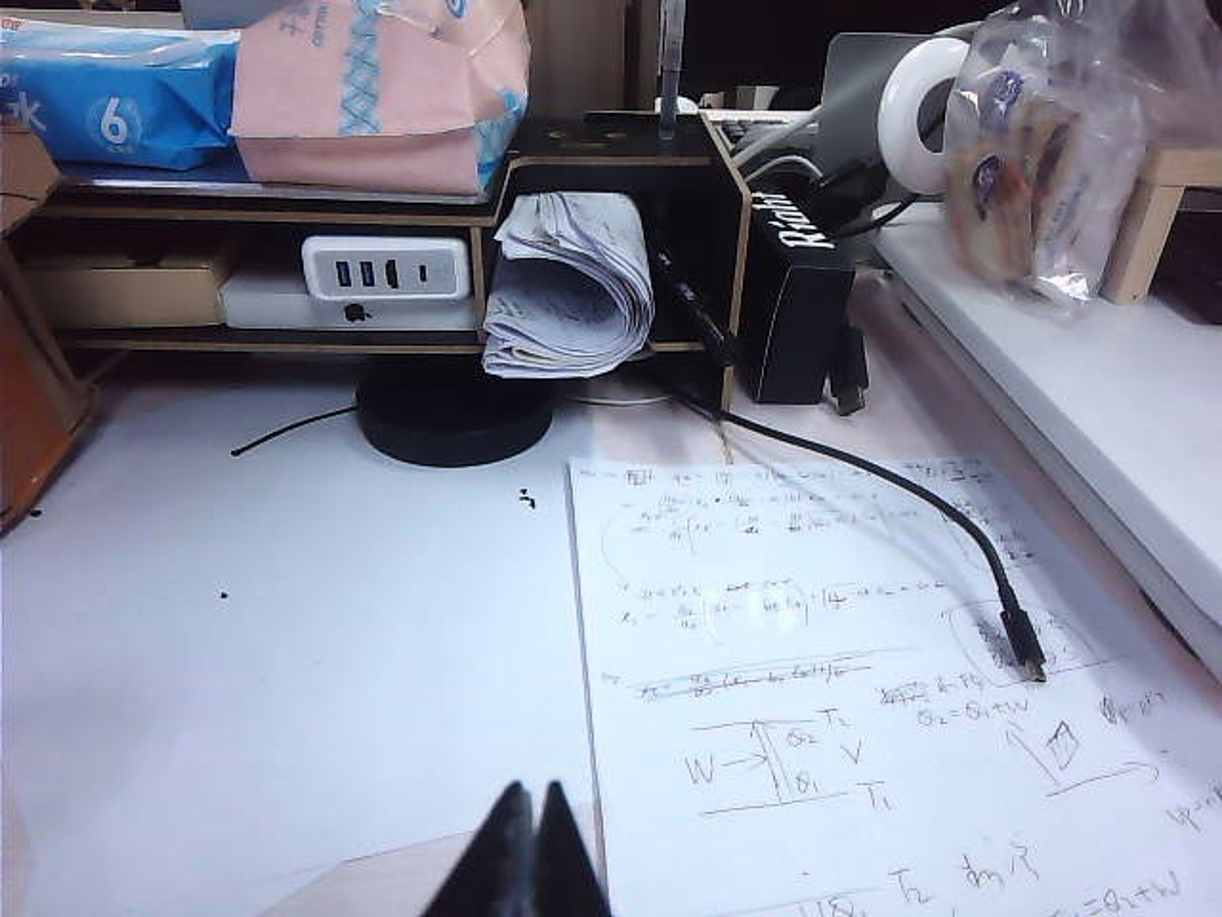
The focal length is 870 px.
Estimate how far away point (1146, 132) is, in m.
0.423
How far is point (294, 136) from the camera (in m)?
0.371
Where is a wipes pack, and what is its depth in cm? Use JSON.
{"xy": [125, 96], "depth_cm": 38.9}
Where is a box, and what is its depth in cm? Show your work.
Position in the image: (125, 277)
Edge pixels: (126, 328), (128, 231)
Apparent size = √((128 − 126)² + (328 − 231)²) = 97 px
True size ≈ 5.0 cm
Distance from the camera = focal length × true size / apparent size = 870 × 5.0 / 97 = 44.8 cm
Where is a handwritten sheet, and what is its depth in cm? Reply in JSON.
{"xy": [825, 744], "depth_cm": 28.3}
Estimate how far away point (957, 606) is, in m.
0.344
